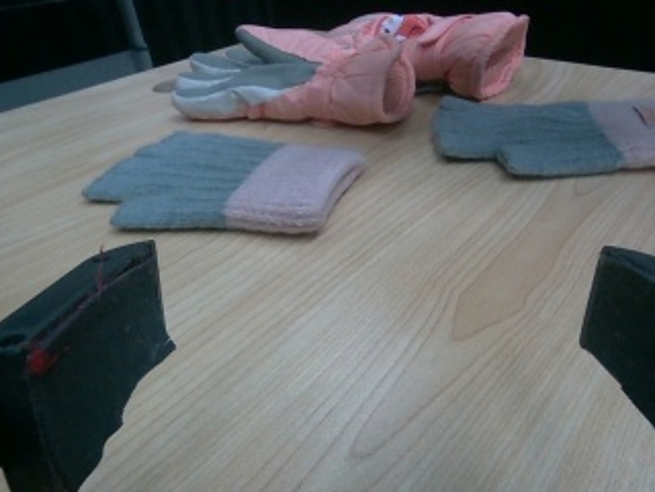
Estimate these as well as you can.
For this image, determine the depth of pixel (461, 318). Answer in a sentence.
Answer: By my estimate, pixel (461, 318) is 0.173 metres from the camera.
What's the distance to pixel (326, 95) from the camera position? Answer in a sentence.
Answer: Pixel (326, 95) lies at roughly 0.315 metres from the camera.
Kindly provide the distance between pixel (461, 318) and pixel (326, 95). Answer in a sentence.
Answer: The distance from pixel (461, 318) to pixel (326, 95) is 0.203 metres.
Which is closest to the camera between pixel (367, 370) and pixel (613, 19)? Answer in a sentence.
Answer: Of pixel (367, 370) and pixel (613, 19), nearest the camera position is pixel (367, 370).
If you stretched a string from pixel (293, 464) straight to pixel (613, 19), how long would it be? Answer in a sentence.
Answer: distance from pixel (293, 464) to pixel (613, 19) is roughly 0.557 metres
